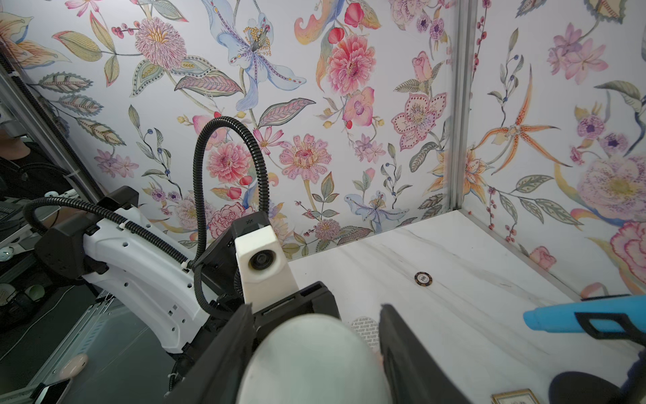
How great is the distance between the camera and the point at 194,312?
27.9 cm

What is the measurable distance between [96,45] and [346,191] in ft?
2.289

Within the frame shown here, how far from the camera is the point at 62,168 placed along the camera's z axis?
54.4cm

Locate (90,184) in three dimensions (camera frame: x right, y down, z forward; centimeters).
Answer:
(-58.5, -2.1, 58.6)

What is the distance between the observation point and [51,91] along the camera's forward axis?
1.685ft

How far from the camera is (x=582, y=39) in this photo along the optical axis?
37.3cm

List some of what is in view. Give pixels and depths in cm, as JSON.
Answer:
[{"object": "chip", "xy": [423, 278], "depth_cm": 57.8}]

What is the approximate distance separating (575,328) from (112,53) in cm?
92.4

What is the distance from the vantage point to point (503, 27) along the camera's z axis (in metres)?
0.493

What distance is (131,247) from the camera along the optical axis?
273 millimetres

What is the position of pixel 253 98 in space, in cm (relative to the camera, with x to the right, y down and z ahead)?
(-16.2, -22.9, 58.6)

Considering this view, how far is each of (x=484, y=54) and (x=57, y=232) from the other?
0.841 m

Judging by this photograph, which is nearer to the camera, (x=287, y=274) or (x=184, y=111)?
(x=287, y=274)

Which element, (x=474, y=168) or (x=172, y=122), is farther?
(x=474, y=168)

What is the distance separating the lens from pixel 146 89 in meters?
0.541

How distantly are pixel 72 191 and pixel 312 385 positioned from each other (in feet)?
2.544

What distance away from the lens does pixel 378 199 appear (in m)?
0.774

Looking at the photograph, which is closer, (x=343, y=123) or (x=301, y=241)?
(x=343, y=123)
